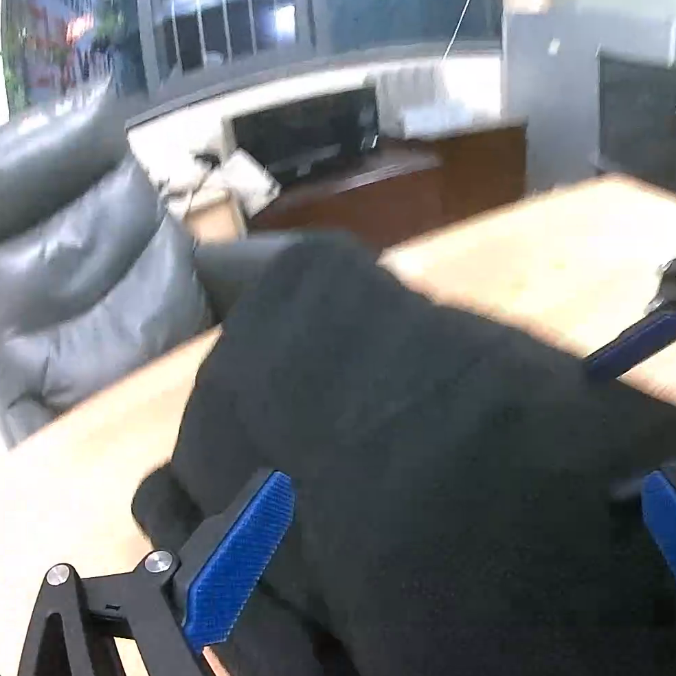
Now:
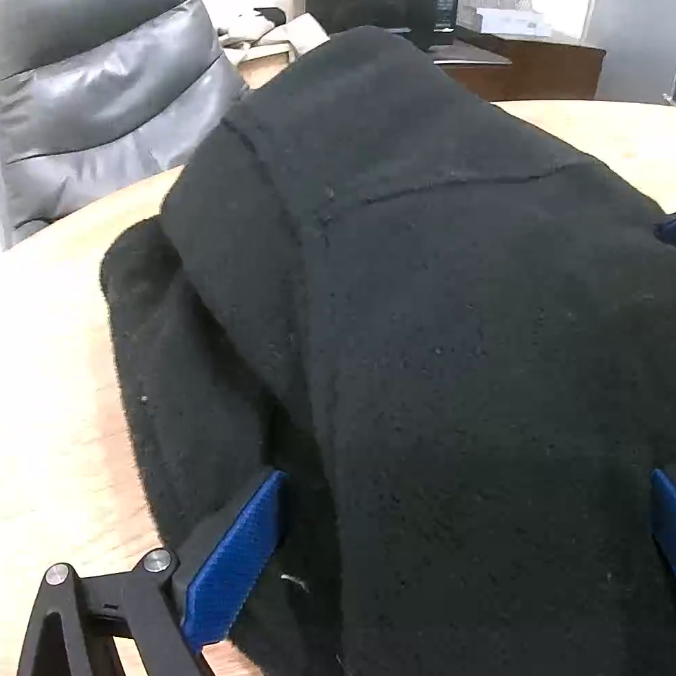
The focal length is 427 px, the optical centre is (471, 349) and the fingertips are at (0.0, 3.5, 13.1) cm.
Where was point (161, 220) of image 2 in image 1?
[174, 470]
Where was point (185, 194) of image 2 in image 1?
[189, 447]
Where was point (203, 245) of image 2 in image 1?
[215, 494]
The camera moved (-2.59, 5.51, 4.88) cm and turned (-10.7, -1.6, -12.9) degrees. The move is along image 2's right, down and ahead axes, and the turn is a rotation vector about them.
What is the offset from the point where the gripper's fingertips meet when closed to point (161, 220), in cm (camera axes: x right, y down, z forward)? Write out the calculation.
In image 1: (174, 470)
Lens distortion: too large to triangulate
Depth by eye ≈ 13.7 cm
Right of the camera ≈ -12.9 cm
Down from the camera ≈ -5.4 cm
From the fingertips = (right, down, depth) - fingertips = (-12.9, -5.4, 13.7) - (0.0, 3.5, 13.1) = (-12.9, -8.9, 0.6) cm
Between the fingers? no
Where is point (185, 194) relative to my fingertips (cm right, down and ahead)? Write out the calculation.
In image 1: (189, 447)
Lens distortion: too large to triangulate
Depth by eye ≈ 13.7 cm
Right of the camera ≈ -11.7 cm
Down from the camera ≈ -6.3 cm
From the fingertips = (right, down, depth) - fingertips = (-11.7, -6.3, 13.7) - (0.0, 3.5, 13.1) = (-11.7, -9.8, 0.6) cm
Between the fingers? no
